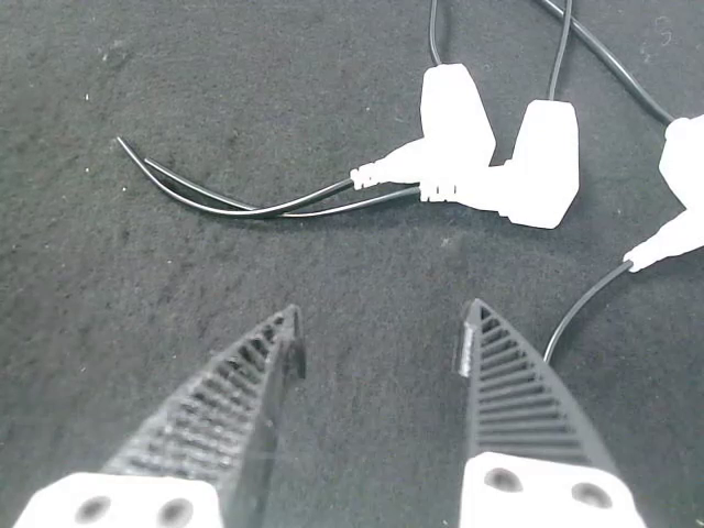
(1) What's the depth to pixel x=614, y=502?
Solution: 7.7 cm.
(2) please estimate depth for the white plugs near x=457, y=110
Solution: 20.6 cm.
(3) distance camera pixel x=138, y=235
Solution: 21.9 cm.
(4) What is the depth value of pixel x=354, y=353?
Solution: 19.3 cm.
(5) camera to pixel x=323, y=45 distance pls
Solution: 25.9 cm.
